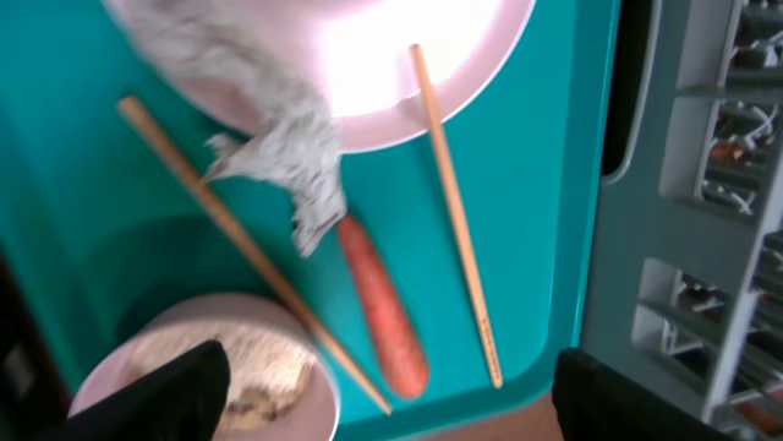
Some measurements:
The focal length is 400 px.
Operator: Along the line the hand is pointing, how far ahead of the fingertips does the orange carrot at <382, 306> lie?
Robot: 4.2 in
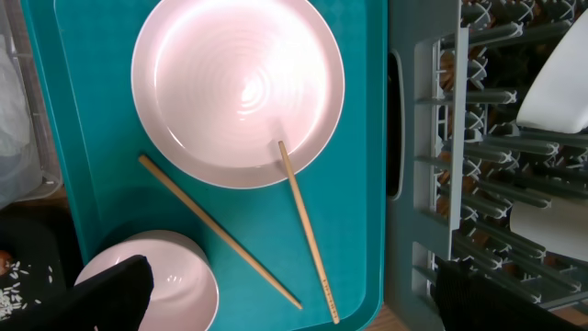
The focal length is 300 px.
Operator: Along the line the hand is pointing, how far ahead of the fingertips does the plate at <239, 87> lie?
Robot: 8.4 in
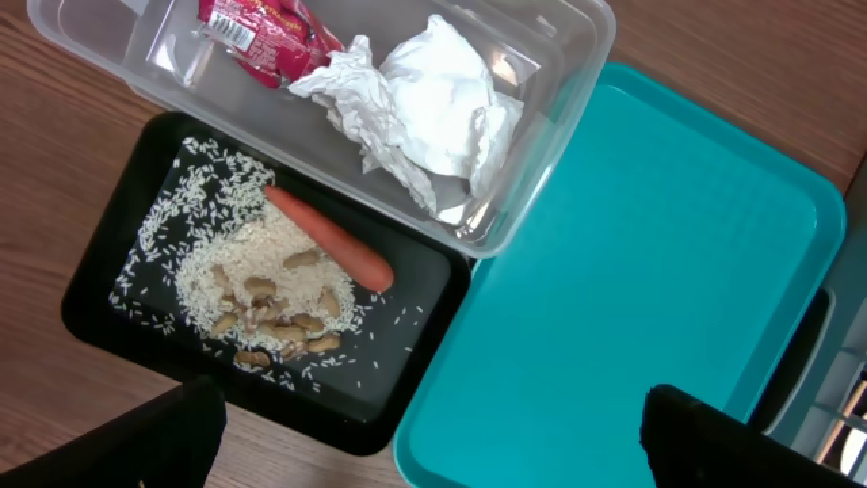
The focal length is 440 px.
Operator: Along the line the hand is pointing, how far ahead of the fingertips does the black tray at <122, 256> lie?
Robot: 9.6 in
